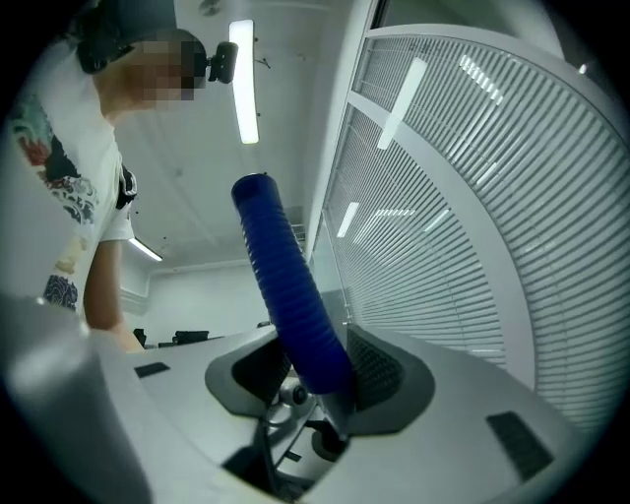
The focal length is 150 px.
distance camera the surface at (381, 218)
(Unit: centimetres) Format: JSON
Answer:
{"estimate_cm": 80.3}
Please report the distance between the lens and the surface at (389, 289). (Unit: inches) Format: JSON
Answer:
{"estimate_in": 31.2}
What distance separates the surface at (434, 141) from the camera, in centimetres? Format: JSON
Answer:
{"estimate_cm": 38.2}
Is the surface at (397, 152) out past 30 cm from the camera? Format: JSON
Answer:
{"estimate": true}
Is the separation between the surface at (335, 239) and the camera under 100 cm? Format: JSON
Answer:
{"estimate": false}
